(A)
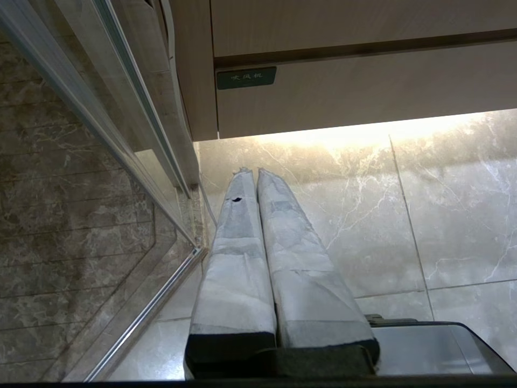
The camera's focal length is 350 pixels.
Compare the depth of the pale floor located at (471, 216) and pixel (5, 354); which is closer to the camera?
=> Pixel (5, 354).
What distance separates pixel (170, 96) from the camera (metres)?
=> Around 0.486 m.
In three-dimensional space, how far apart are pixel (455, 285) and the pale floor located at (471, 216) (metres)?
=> Around 0.192 m.
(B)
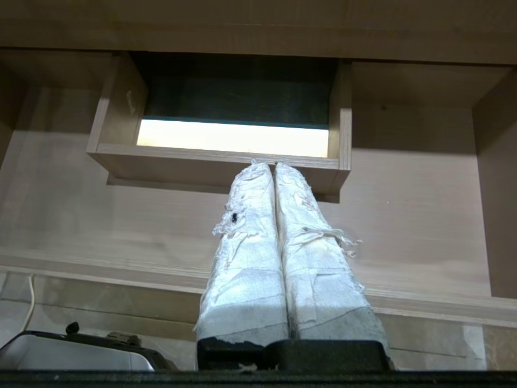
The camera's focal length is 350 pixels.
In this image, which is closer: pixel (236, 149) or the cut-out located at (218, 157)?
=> The cut-out located at (218, 157).
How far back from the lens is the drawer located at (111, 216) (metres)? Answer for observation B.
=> Around 0.604 m.
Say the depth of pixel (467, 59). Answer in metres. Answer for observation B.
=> Around 0.487 m.
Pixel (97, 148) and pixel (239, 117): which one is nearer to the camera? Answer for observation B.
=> Pixel (97, 148).
